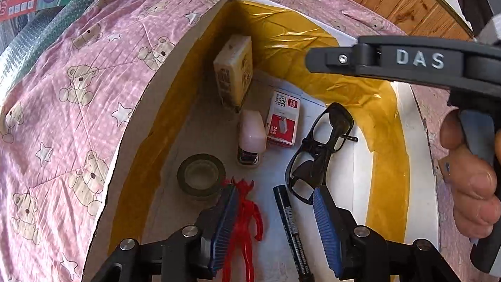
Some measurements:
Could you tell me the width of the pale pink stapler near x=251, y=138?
I'd put it at 3 cm.
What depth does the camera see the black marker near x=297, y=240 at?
It's 20 cm away.
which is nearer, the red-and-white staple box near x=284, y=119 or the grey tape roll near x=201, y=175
The nearer one is the grey tape roll.
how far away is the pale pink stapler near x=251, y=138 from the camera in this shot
It's 20 cm away.
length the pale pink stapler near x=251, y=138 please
I'd say 6 cm.
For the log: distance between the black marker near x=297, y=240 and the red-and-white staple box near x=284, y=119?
Approximately 14 cm.
